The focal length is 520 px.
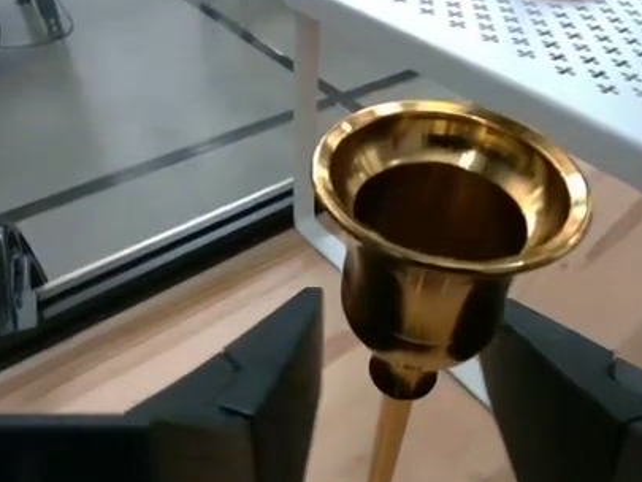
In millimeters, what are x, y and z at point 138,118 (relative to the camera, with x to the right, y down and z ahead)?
(-765, -520, 2211)

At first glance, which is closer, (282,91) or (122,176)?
(122,176)

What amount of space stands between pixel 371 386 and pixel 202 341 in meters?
0.099

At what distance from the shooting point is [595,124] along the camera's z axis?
0.519 feet

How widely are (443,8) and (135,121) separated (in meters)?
2.167

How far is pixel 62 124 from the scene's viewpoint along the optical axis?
2173mm

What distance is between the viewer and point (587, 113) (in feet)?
0.528

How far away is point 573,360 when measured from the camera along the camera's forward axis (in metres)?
0.071

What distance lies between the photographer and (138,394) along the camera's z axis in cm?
27.2

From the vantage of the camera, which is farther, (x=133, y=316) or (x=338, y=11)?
(x=133, y=316)

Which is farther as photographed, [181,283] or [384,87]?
[384,87]

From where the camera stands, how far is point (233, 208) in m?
0.352

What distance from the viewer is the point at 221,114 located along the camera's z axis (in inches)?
87.81

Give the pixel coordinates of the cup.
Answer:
(452, 214)

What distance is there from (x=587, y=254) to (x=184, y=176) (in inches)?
67.39

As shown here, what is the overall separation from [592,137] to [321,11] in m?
0.137

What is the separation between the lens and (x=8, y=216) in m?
1.731

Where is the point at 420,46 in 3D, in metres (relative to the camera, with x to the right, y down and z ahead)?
(0.040, -0.077, 0.201)
